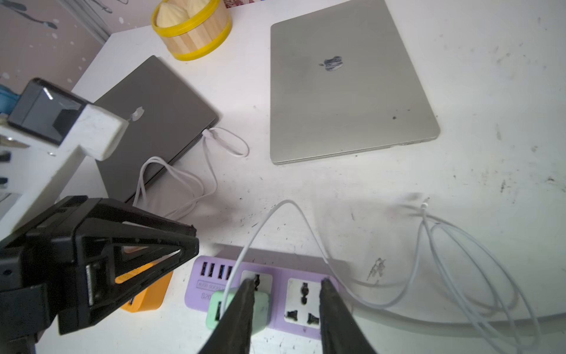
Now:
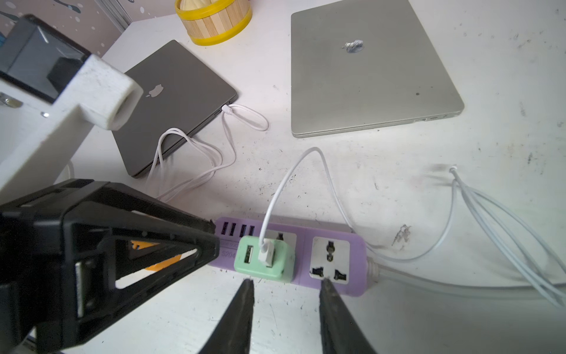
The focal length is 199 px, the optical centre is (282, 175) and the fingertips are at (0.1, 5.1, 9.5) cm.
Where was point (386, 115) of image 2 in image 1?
[364, 142]
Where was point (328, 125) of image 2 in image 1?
[307, 152]
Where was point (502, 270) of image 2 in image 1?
[470, 306]
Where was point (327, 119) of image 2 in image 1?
[305, 145]
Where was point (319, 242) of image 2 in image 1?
[293, 284]
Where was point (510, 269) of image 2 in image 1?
[477, 305]
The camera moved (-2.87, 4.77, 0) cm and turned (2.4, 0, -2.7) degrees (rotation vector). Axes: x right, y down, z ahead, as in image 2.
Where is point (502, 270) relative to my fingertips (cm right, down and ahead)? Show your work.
In image 1: (470, 306)
Lens distortion: small
With the camera's turn undone = (470, 306) rotated by (-2.4, 0, 2.7) degrees = (469, 327)
Disparity in y = 327 − 270 = 57 px
Pixels from centre = 327 − 175 = 152 px
Depth = (focal length × move down − pixels from centre × move ahead) / disparity = (199 × 4.77 − 152 × 0) / 57 = (949.23 − 0) / 57 = 949.23 / 57 = 16.7 cm
Right of the camera ≈ 18.5 cm
Down from the camera ≈ 7.4 cm
From the fingertips = (right, down, depth) − fingertips = (18.5, 7.4, 16.7) − (0.1, 5.1, 9.5) = (18.4, 2.3, 7.2) cm
Between the fingers? no
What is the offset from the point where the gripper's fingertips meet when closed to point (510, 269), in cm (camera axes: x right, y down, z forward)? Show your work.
In image 1: (477, 305)
Lens distortion: small
With the camera's turn undone = (477, 305) rotated by (-2.4, 0, 2.7) degrees = (476, 327)
Disparity in y = 327 − 269 = 58 px
Pixels from centre = 327 − 175 = 152 px
Depth = (focal length × move down − pixels from centre × move ahead) / disparity = (199 × 4.77 − 152 × 0) / 58 = (949.23 − 0) / 58 = 949.23 / 58 = 16.4 cm
Right of the camera ≈ 18.9 cm
Down from the camera ≈ 7.3 cm
From the fingertips = (right, down, depth) − fingertips = (18.9, 7.3, 16.4) − (0.1, 5.1, 9.5) = (18.8, 2.2, 6.9) cm
Between the fingers? no
